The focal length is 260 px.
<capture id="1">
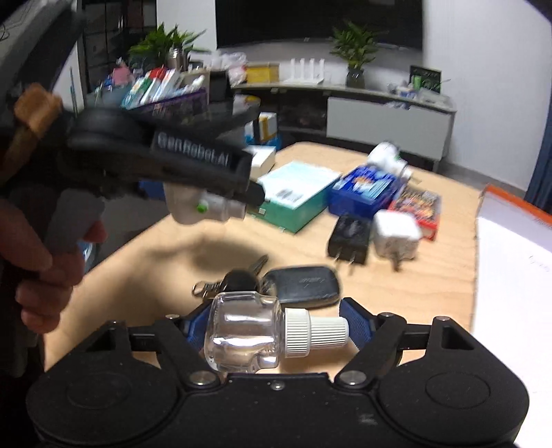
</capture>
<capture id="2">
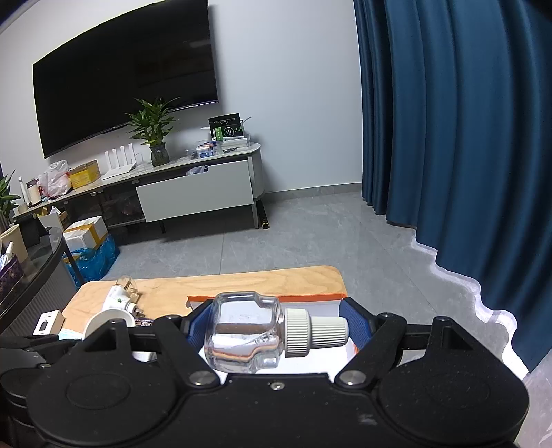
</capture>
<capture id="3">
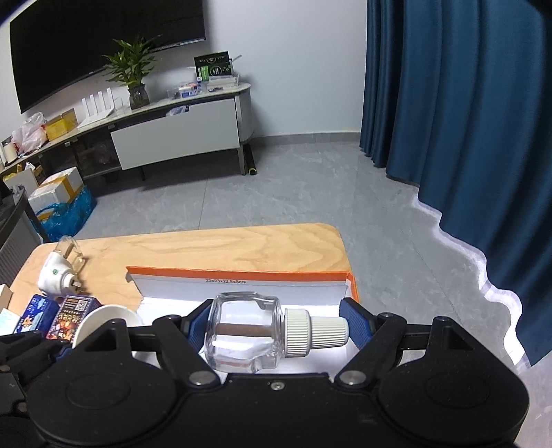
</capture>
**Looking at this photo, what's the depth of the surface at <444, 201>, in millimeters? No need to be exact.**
905

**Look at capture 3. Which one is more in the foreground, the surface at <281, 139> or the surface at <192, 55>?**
surface at <192, 55>

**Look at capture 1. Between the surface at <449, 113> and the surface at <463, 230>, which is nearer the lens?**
surface at <463, 230>

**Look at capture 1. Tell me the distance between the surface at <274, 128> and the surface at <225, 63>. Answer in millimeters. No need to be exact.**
582

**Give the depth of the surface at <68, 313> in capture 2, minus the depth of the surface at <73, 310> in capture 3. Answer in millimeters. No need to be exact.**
166

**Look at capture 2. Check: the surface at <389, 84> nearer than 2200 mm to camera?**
yes

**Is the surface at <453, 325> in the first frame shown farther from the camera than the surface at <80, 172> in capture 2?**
no

